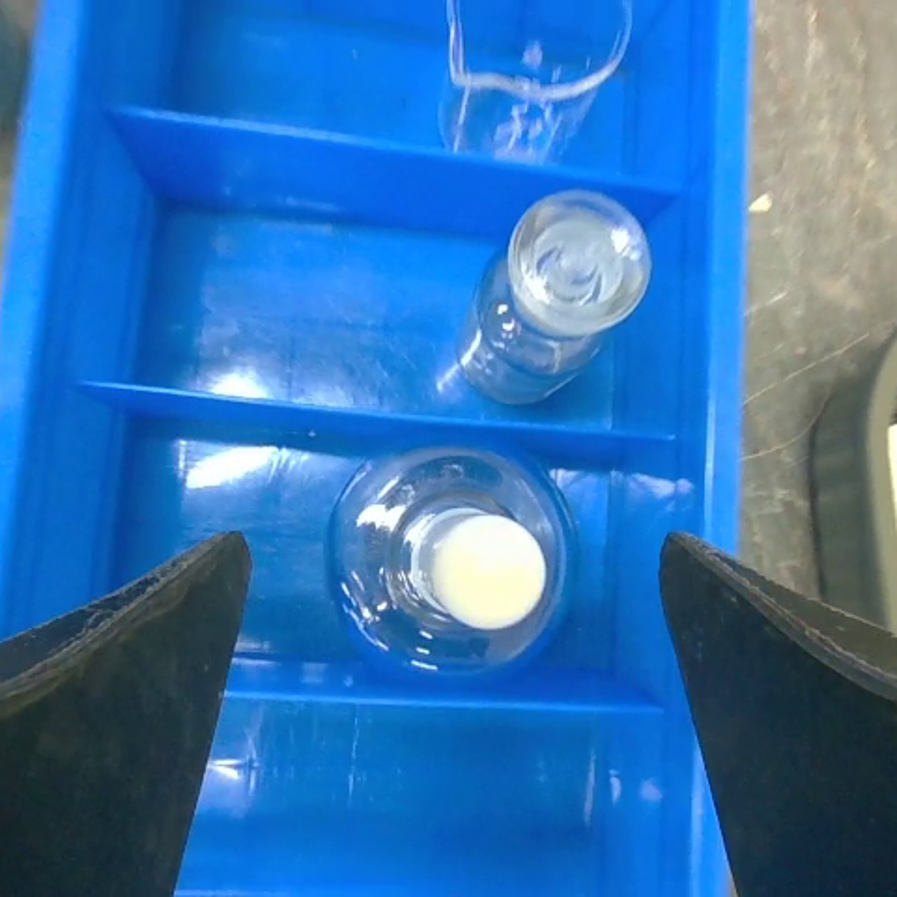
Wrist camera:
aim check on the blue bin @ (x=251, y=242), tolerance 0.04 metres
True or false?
false
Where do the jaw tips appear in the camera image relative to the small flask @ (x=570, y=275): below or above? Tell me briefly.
In the camera image, the jaw tips are below the small flask @ (x=570, y=275).
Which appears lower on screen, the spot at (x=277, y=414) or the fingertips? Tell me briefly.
The fingertips are lower in the picture.
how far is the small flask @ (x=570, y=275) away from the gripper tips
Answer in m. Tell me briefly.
approx 0.086 metres
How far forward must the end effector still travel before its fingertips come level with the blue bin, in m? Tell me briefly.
Around 0.156 metres to go.
